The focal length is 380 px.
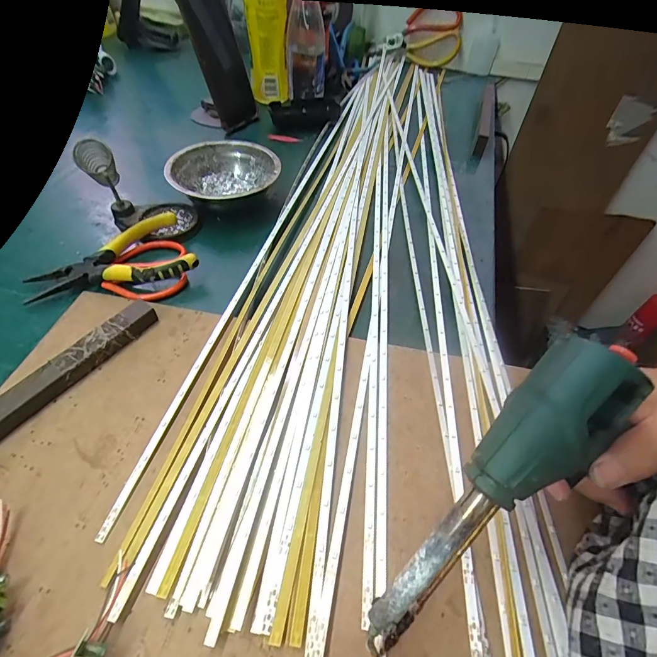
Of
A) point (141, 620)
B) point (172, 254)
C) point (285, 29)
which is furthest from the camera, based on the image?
point (285, 29)

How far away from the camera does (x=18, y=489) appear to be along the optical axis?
9.52 inches

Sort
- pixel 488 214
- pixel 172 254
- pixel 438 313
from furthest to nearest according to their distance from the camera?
pixel 488 214, pixel 172 254, pixel 438 313

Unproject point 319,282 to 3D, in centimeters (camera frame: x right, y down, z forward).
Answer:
(-0.9, -4.5, 36.7)

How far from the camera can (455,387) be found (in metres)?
0.305

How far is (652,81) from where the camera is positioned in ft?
1.927

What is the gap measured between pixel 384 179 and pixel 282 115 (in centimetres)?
20.8

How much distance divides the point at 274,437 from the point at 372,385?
0.289ft

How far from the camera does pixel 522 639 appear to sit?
0.669 feet

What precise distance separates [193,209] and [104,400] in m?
0.234

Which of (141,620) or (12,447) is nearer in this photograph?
(141,620)

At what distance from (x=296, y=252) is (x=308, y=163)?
176 mm

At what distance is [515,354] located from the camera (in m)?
1.102

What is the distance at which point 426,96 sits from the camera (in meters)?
0.601

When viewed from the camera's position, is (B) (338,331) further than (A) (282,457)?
Yes

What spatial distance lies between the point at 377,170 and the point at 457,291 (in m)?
0.220

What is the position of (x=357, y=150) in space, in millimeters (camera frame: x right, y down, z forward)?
(38, -238, 504)

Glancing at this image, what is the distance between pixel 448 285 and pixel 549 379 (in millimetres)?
209

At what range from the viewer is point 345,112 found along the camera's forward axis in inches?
22.67

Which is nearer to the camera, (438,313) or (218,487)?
(218,487)

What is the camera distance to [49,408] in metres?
0.278

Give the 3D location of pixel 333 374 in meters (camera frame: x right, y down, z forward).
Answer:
(0.004, 0.036, 0.300)

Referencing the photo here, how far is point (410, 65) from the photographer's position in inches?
25.89
